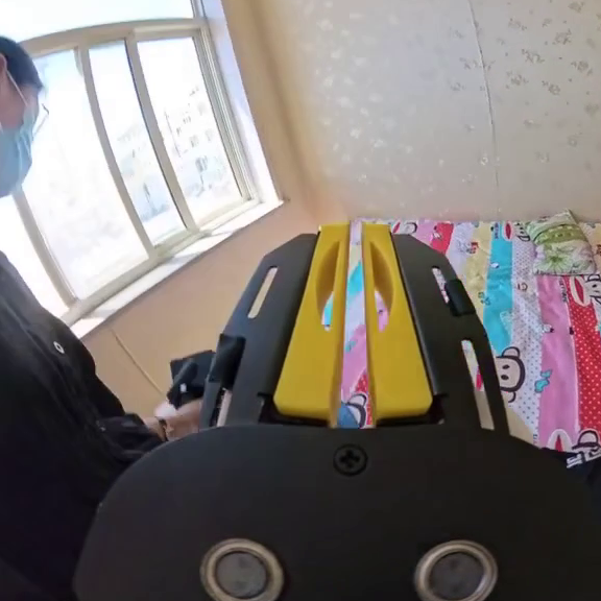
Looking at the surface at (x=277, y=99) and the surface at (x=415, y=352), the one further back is the surface at (x=277, y=99).
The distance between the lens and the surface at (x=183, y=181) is 1780mm.
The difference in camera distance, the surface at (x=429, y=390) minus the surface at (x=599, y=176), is -838mm.
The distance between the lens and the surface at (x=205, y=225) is 1905mm.
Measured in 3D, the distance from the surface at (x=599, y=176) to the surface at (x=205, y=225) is 2433mm.
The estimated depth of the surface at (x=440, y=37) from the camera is 988mm.
